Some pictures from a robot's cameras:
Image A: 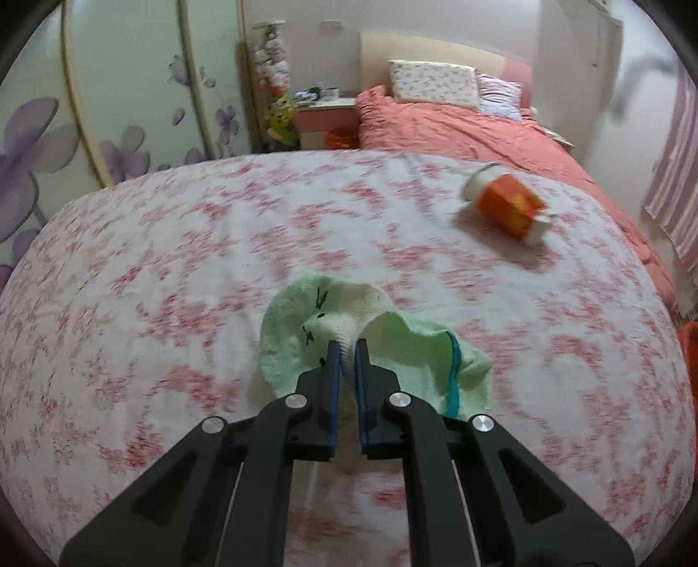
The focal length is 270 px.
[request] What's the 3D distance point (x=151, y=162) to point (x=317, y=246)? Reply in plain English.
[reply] The distance is about 1128 millimeters.
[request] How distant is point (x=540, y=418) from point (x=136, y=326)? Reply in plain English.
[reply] Approximately 286 millimeters.
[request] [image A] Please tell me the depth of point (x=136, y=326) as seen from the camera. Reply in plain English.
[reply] It's 158 millimeters away.
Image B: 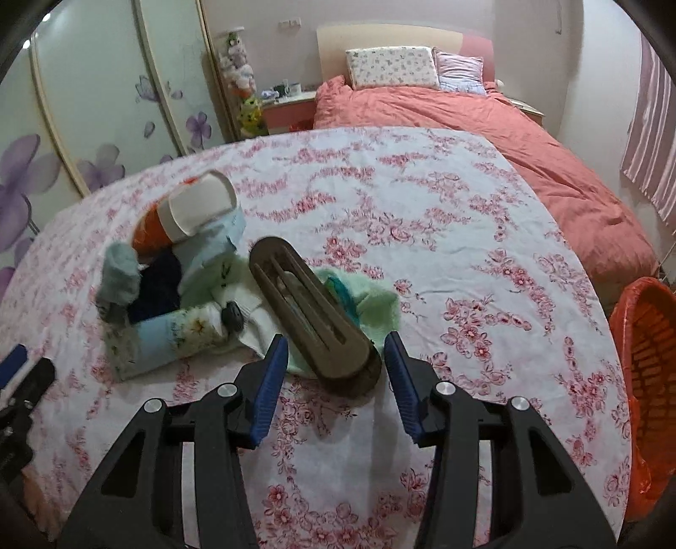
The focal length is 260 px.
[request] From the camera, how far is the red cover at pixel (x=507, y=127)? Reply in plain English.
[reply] Approximately 1037 millimeters.
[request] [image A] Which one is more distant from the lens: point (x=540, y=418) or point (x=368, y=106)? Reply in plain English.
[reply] Point (x=368, y=106) is further.
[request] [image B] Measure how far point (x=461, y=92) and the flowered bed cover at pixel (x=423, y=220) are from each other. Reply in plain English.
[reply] roughly 2018 millimeters
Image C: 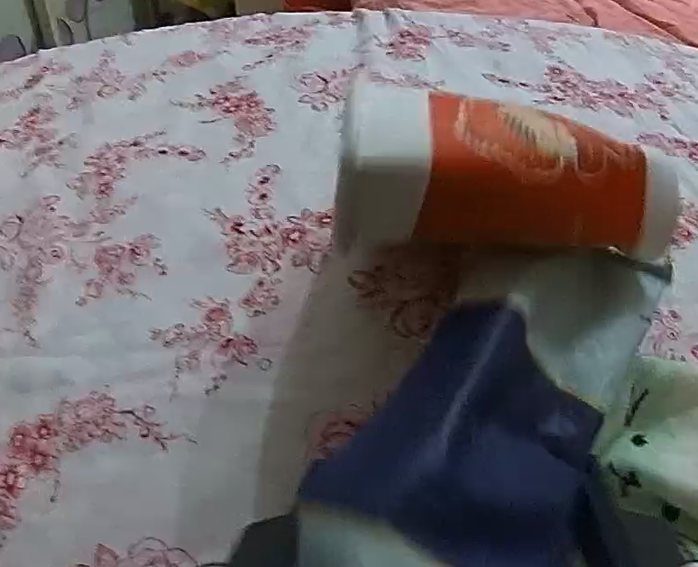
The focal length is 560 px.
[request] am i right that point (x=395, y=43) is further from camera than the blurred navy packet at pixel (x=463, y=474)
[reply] Yes
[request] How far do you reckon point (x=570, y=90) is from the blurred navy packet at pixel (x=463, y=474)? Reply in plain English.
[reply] Approximately 223 millimeters.
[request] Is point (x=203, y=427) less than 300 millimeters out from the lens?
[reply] Yes
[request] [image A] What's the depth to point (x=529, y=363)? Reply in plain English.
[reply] The depth is 139 millimeters.
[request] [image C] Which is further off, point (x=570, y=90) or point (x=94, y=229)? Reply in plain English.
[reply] Point (x=570, y=90) lies farther out.
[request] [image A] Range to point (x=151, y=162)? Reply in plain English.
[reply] Roughly 821 millimeters from the viewpoint.
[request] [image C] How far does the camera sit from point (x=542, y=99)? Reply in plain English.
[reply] Looks like 240 millimeters.
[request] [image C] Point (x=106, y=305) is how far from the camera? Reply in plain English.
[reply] Roughly 168 millimeters.
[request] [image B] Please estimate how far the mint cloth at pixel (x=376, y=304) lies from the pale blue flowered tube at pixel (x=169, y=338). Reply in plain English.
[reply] Roughly 120 millimeters.
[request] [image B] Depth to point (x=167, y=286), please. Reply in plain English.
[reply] 143 millimeters.
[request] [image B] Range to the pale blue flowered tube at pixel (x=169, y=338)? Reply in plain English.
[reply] The depth is 123 millimeters.
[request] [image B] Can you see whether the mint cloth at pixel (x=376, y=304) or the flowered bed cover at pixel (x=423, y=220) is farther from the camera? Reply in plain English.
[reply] The more distant is the flowered bed cover.
